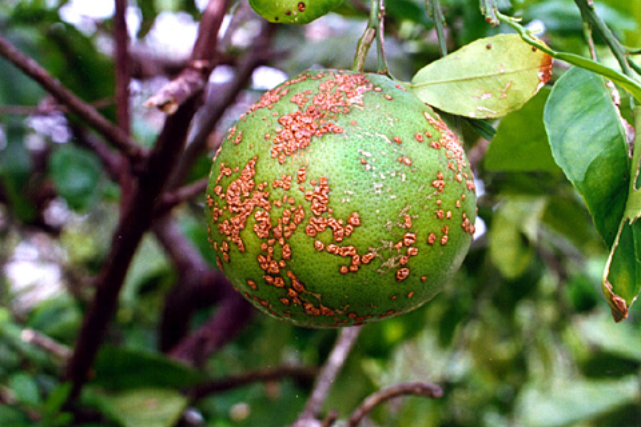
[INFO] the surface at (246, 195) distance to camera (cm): 32.4
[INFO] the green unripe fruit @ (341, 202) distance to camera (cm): 31.6
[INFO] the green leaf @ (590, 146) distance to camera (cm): 31.9
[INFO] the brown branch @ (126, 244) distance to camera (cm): 44.5
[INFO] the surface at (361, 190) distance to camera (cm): 31.7
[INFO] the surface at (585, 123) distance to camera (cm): 32.2
